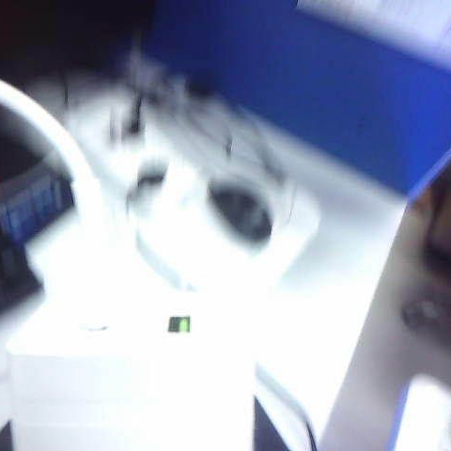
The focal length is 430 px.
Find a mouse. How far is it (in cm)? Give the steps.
Pixel: (240, 207)
Edge pixels: (218, 183), (268, 237)
Size in pixels = sqrt((268 - 218)^2 + (237 - 183)^2) = 74 px
Physical size: about 9.8 cm
Distance = focal length * physical size / size in pixels = 430 * 9.8 / 74 = 56.9 cm
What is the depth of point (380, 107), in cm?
66.8
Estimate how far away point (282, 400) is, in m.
0.466
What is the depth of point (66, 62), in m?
0.441
